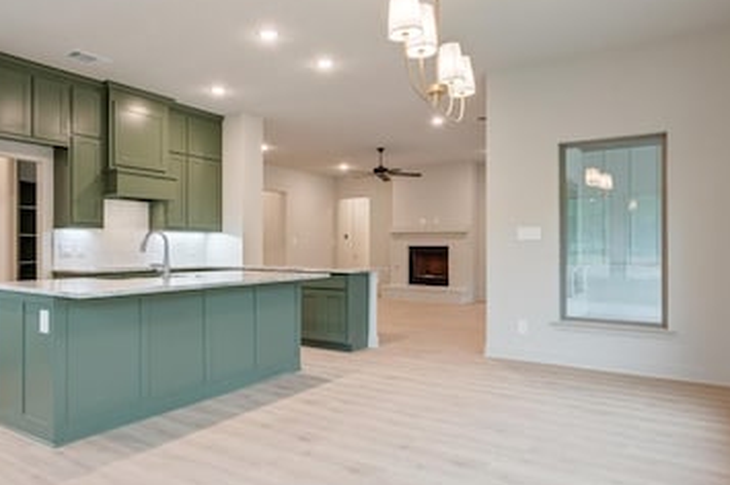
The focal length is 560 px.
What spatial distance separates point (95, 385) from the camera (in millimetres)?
3108

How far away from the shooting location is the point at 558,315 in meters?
5.66

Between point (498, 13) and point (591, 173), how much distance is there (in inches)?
78.3

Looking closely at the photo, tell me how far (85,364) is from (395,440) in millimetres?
1873

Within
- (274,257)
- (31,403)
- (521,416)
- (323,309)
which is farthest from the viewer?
(274,257)

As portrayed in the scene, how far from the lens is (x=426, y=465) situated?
117 inches

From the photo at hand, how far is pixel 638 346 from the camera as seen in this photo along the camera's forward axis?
5374 millimetres

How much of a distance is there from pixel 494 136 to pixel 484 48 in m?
1.01

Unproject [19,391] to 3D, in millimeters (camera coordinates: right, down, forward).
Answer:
(-2086, 902, 3069)

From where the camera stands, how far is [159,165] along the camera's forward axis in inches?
250

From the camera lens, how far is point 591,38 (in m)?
5.12

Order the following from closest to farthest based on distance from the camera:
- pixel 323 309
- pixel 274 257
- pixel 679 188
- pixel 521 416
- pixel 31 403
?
pixel 31 403
pixel 521 416
pixel 679 188
pixel 323 309
pixel 274 257

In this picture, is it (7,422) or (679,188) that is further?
(679,188)

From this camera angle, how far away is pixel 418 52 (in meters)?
2.97

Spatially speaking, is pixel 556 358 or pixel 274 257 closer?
pixel 556 358

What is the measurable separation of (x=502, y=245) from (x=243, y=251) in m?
3.46

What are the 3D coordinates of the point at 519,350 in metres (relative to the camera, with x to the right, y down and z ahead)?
(1.46, 1.07, 5.82)

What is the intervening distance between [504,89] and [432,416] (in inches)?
139

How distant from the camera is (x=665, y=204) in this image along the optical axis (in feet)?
17.5

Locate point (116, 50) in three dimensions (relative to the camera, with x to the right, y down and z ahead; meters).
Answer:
(-2.32, -1.78, 4.86)

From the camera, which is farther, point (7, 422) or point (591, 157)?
point (591, 157)

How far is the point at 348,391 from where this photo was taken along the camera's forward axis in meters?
4.39

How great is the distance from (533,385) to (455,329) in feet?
10.7
